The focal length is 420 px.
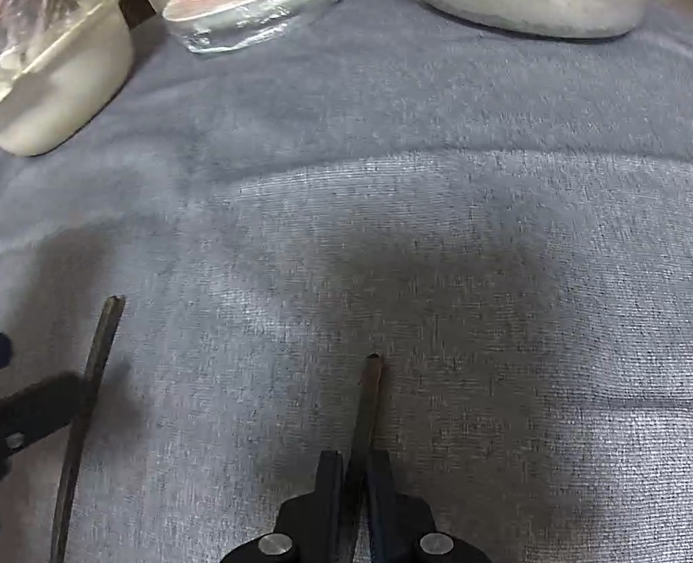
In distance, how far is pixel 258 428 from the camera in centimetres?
13.4

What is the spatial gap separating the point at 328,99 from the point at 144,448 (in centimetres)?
19.0

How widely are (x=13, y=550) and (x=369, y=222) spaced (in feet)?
0.780

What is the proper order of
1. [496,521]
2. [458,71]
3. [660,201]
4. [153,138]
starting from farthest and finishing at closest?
[153,138] → [458,71] → [660,201] → [496,521]

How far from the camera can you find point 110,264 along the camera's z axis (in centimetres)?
19.2

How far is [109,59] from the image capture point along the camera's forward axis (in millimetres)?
275

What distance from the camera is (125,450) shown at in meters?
0.141

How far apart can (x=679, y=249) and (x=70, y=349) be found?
27.8 centimetres

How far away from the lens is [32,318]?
193 millimetres

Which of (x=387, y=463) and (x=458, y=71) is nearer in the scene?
(x=387, y=463)

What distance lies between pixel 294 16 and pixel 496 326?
26.7 cm

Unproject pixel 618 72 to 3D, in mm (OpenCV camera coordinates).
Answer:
(156, -132, 188)

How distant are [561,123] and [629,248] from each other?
73mm

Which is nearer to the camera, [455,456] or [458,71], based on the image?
[455,456]

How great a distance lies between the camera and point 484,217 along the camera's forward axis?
0.155 meters

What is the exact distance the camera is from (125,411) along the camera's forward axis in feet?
0.489

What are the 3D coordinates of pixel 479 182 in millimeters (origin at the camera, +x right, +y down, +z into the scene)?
(54, -42, 164)

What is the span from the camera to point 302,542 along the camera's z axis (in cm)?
7.6

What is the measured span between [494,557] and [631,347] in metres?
0.084

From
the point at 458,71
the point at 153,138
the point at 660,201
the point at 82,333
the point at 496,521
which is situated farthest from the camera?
the point at 153,138

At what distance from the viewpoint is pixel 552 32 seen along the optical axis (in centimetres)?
19.8

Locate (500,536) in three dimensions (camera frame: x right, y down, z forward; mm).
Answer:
(46, 73, 101)

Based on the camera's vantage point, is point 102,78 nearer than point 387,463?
No
